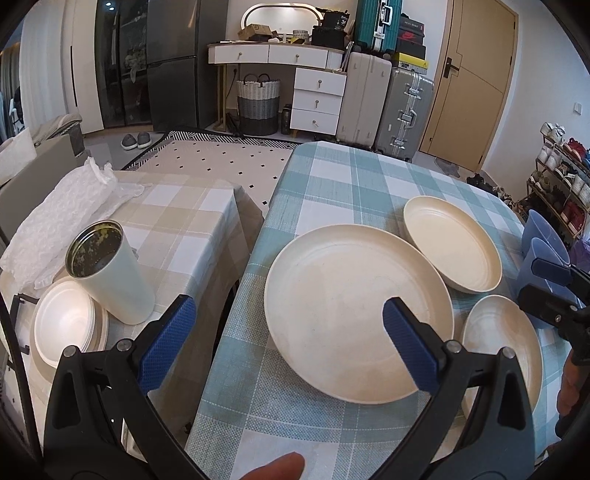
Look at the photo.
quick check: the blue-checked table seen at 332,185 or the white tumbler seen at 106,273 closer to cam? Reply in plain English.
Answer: The white tumbler is in front.
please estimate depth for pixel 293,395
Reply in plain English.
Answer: Roughly 17.2 cm.
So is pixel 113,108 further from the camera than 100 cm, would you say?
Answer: Yes.
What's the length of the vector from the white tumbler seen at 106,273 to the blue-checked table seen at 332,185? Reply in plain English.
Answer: roughly 41.0 cm
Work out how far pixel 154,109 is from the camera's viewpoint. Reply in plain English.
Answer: The depth is 177.2 cm.
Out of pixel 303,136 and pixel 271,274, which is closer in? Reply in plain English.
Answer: pixel 271,274
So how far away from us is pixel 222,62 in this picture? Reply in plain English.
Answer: Somewhere near 143.0 cm.
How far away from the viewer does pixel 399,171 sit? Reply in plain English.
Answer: Roughly 53.9 cm from the viewpoint.
